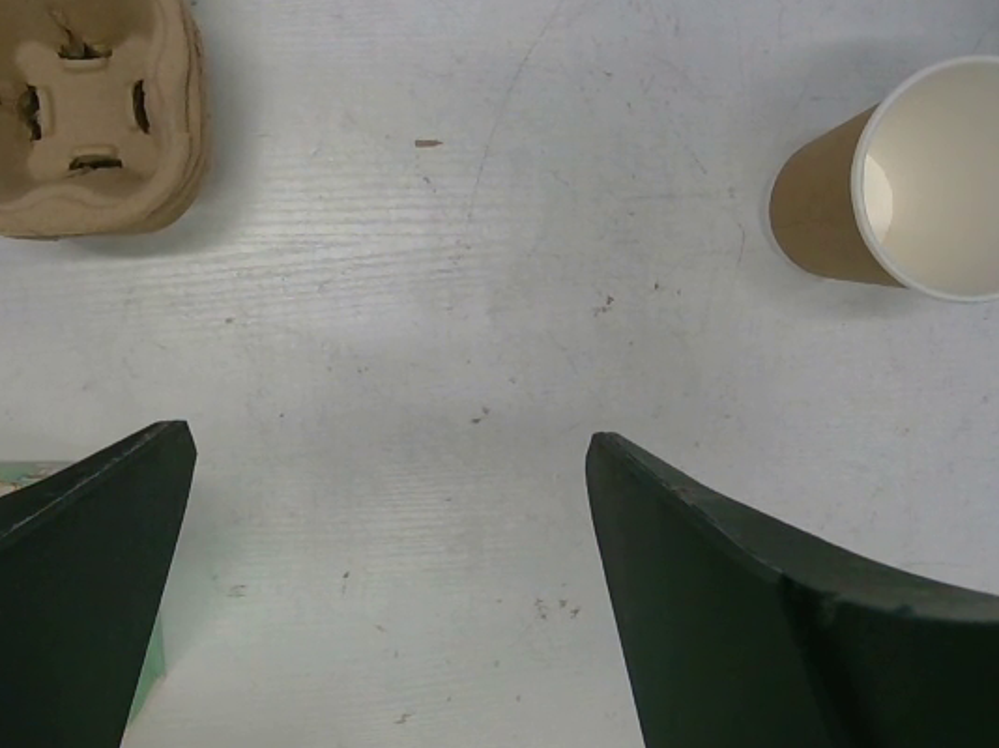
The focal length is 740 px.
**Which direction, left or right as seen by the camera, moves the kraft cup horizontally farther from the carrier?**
Right

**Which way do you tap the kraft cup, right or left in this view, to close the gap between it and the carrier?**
Left

